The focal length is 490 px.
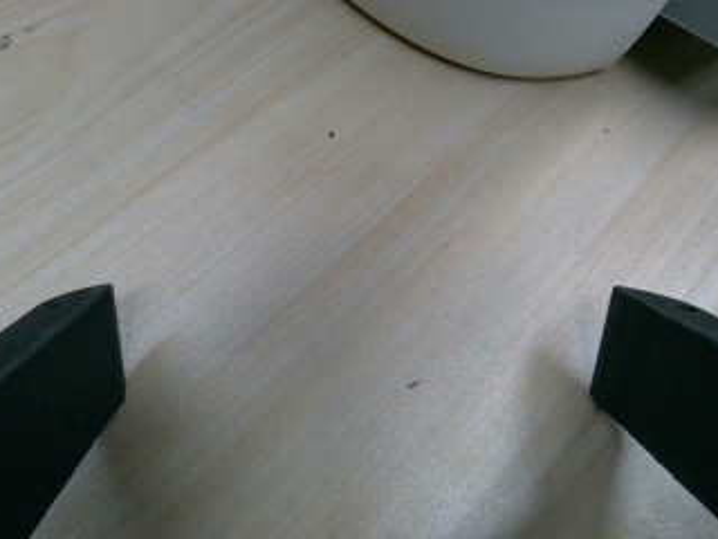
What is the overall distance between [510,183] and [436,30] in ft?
0.151

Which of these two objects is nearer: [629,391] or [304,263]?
[629,391]

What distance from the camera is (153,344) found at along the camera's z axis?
96 mm

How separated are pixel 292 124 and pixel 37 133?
6.7 centimetres

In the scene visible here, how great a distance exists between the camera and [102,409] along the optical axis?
72 millimetres

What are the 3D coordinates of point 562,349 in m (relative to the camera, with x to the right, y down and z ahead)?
(0.042, 0.016, 0.105)

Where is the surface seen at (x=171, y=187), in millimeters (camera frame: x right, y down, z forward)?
(-46, -20, 114)

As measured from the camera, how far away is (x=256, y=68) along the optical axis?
0.135 m

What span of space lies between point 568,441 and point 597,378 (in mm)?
13

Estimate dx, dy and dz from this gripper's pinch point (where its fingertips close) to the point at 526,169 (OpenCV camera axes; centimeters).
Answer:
(4.2, -3.1, 1.3)

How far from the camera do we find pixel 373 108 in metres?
0.131

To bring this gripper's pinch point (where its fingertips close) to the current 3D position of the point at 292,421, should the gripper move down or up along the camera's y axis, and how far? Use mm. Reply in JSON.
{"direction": "down", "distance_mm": 23}

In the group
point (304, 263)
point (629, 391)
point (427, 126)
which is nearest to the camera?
point (629, 391)

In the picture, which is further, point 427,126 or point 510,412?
point 427,126

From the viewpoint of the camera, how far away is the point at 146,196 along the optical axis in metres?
0.112

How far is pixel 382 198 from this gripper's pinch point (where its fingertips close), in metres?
0.025

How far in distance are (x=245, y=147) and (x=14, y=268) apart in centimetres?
6.1

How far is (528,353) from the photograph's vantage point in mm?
103

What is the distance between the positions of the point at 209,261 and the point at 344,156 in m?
0.043

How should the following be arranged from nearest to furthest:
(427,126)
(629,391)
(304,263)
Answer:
(629,391)
(304,263)
(427,126)

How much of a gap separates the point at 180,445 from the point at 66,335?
36 millimetres

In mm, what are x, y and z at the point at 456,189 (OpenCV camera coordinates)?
(23, -19, 121)

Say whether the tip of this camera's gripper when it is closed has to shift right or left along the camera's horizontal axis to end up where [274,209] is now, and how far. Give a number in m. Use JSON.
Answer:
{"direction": "left", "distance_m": 0.020}

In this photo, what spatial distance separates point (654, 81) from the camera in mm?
144

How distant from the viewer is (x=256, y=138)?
123 millimetres

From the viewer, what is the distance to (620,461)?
9.5 cm
